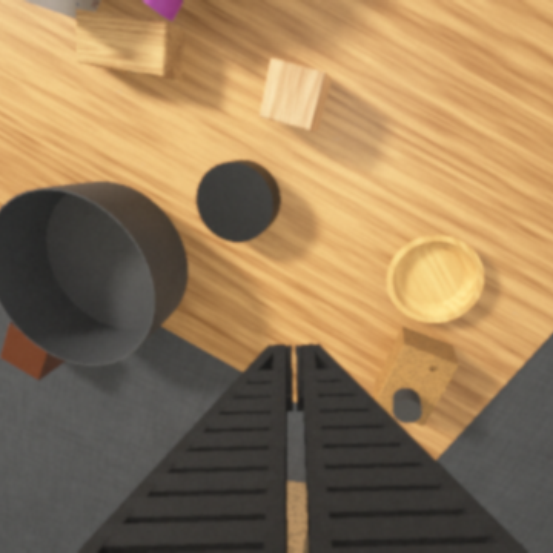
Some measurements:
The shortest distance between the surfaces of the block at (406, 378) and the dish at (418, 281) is 14 millimeters.
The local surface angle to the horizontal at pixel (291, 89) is 0°.
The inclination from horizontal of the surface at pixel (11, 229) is 88°.
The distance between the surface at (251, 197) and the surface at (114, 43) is 134 millimeters.
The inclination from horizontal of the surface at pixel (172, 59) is 89°.
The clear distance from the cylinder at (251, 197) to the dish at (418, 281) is 93 millimeters.
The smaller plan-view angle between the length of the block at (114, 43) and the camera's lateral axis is 8°.
